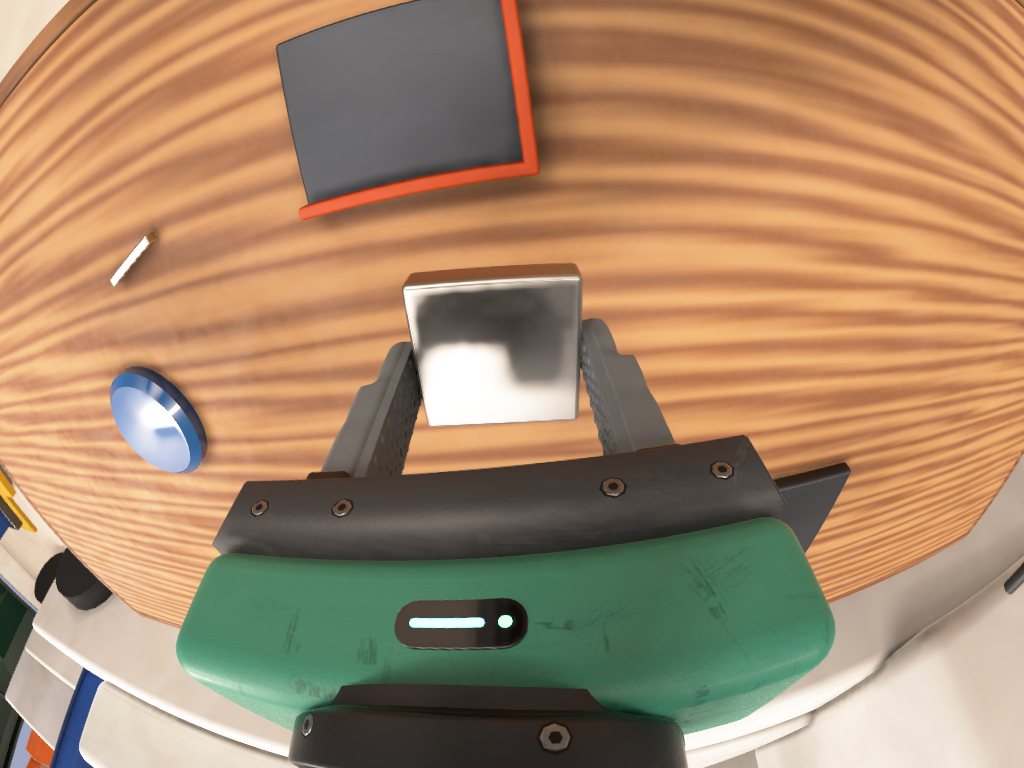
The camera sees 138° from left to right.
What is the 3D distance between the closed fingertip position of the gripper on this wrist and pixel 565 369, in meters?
0.03

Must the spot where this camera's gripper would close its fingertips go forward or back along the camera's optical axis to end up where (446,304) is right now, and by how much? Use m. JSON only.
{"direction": "back", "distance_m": 0.027}

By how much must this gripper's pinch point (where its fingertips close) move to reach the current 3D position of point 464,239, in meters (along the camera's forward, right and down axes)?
(0.049, -0.020, -0.063)

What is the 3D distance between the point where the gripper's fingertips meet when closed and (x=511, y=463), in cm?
15.5

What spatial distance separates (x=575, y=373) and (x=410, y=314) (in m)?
0.06

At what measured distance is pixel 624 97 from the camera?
0.562 feet

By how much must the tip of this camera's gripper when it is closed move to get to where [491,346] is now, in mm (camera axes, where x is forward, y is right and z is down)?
(-18, -2, -1)

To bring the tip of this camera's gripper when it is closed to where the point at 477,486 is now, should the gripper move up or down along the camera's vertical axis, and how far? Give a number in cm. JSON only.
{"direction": "down", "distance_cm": 3.1}

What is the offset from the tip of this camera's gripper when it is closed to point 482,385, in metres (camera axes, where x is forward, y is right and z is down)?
(-0.009, -0.006, 0.013)

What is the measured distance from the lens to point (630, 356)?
13.0 cm

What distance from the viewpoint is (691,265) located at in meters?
0.22

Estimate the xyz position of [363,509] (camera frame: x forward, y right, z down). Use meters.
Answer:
(0.074, -0.028, 0.023)

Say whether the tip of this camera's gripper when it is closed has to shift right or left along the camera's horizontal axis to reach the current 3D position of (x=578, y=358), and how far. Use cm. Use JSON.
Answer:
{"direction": "right", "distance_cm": 2.9}

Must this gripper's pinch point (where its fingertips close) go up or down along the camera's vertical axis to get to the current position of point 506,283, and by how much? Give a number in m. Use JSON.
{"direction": "up", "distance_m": 0.020}

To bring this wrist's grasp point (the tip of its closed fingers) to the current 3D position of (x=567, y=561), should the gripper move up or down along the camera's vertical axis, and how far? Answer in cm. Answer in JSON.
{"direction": "down", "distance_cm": 3.9}

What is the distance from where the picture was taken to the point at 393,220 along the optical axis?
207 mm

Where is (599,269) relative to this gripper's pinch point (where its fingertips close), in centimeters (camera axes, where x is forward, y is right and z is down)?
(5.9, 5.3, -5.0)

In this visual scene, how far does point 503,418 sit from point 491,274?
2.22 inches

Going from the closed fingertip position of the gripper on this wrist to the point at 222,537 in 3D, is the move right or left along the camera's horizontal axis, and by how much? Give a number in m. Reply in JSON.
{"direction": "left", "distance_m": 0.054}

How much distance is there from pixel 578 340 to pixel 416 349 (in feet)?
0.19
